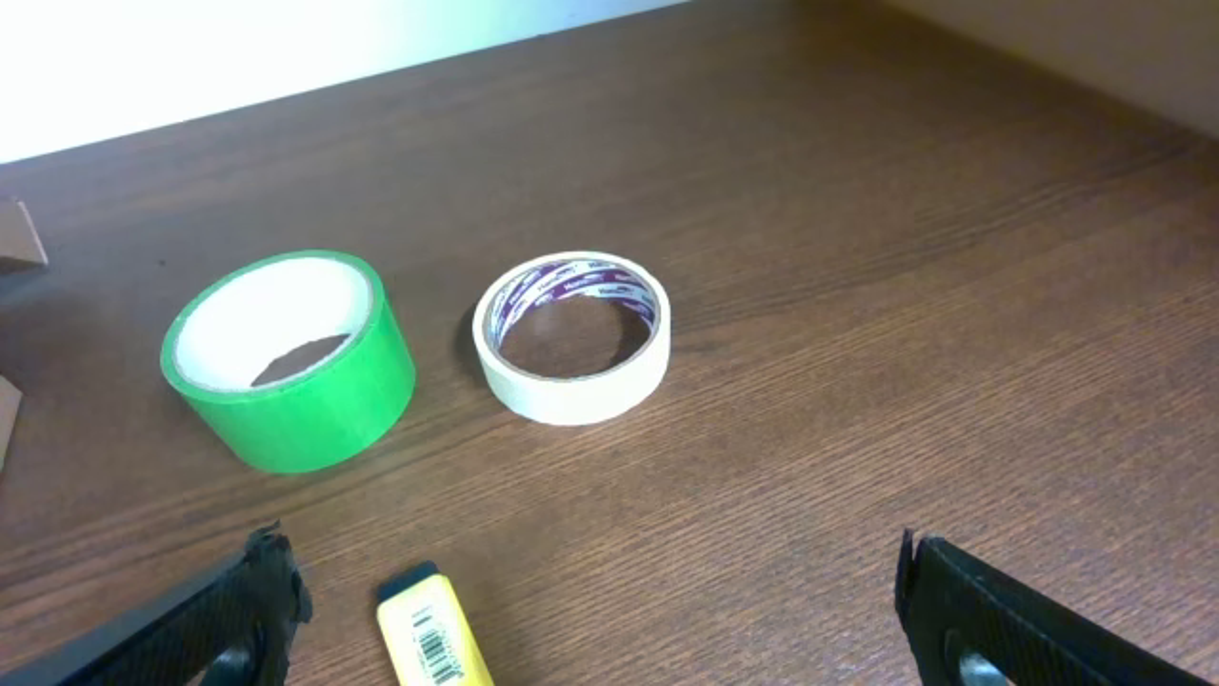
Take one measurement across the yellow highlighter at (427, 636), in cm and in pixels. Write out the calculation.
Real span ≈ 2.5 cm
Endpoints: (389, 652), (465, 621)
Span in pixels = √((465 − 389)² + (652 − 621)²) = 82 px
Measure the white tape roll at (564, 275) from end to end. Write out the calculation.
Real span ≈ 8.6 cm
Endpoints: (475, 338), (669, 338)
Span in pixels = 669 − 475 = 194 px
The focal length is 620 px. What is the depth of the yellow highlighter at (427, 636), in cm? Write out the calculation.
Depth = focal length × real span ÷ span in pixels = 620 × 2.5 ÷ 82 = 18.9 cm
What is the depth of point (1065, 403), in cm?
26.4
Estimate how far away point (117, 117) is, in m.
0.492
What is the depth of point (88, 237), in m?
0.400
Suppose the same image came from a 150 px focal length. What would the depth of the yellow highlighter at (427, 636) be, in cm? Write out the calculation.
Depth = focal length × real span ÷ span in pixels = 150 × 2.5 ÷ 82 = 4.6 cm
